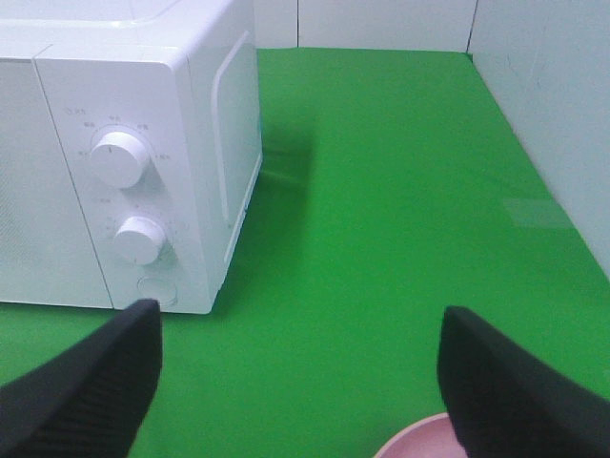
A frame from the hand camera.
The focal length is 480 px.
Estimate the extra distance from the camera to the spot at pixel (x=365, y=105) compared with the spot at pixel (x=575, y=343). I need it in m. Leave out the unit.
0.387
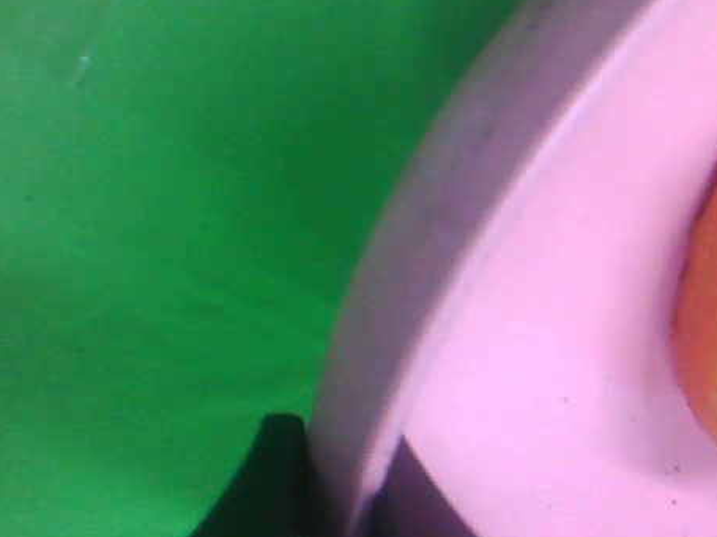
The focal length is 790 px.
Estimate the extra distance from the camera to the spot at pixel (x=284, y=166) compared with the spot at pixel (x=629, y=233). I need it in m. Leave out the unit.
0.056
